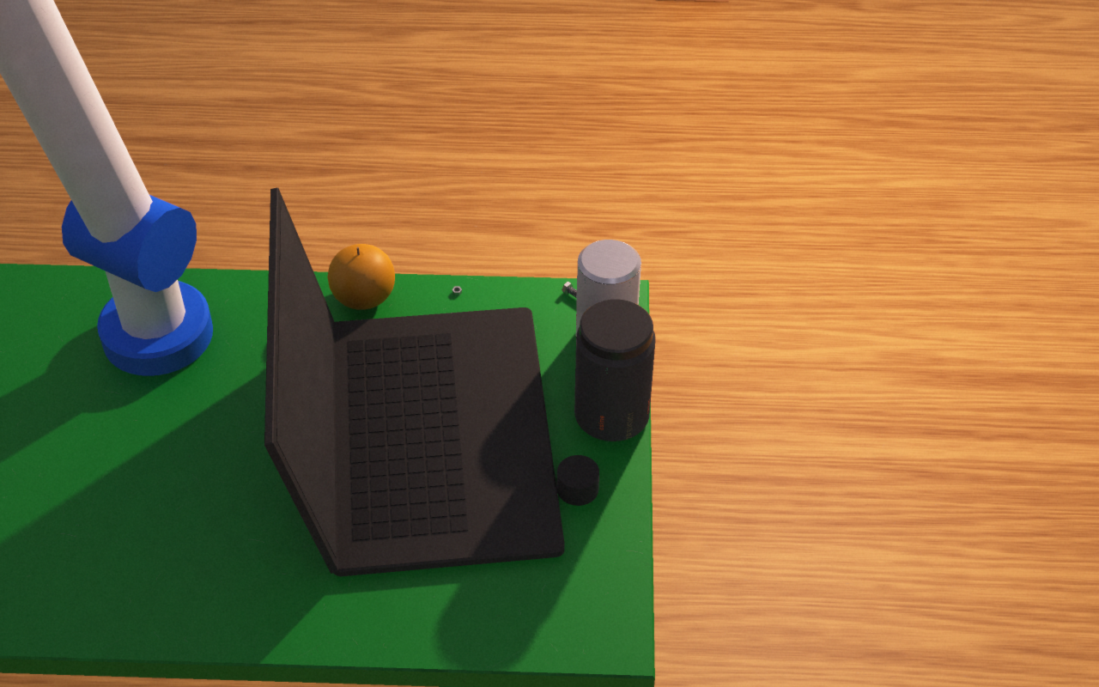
How far away does the jar at pixel column 614, row 369 sit from the point where this was shot (feet)?

5

How far does the laptop at pixel column 406, row 428 lie from the point of view of this shot (feet)?

5

Does the cap at pixel column 578, row 480 or point column 265, row 685 sit farther from the camera?

point column 265, row 685

Of point column 513, row 544 and point column 330, row 155, which one is farther from the camera?

point column 330, row 155

How far does the camera sit from point column 540, row 413 (feet)?

5

What's the depth to point column 549, row 344 (feet)?

5

Is point column 774, row 506 less than 4 feet from the camera? (Y/N)

N

